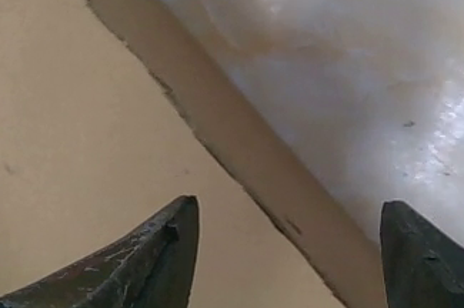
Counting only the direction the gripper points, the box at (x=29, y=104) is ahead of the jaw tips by 61 mm.
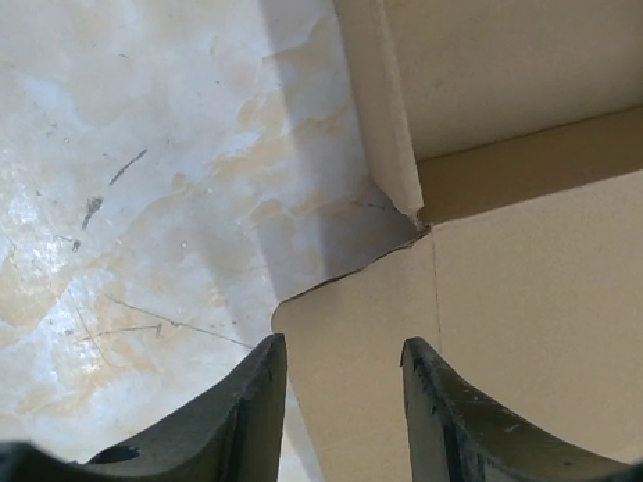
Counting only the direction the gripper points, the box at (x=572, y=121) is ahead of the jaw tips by 120 mm.
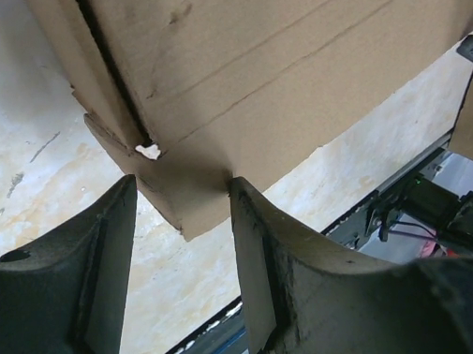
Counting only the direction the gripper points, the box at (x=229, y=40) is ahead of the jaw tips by 19 mm.
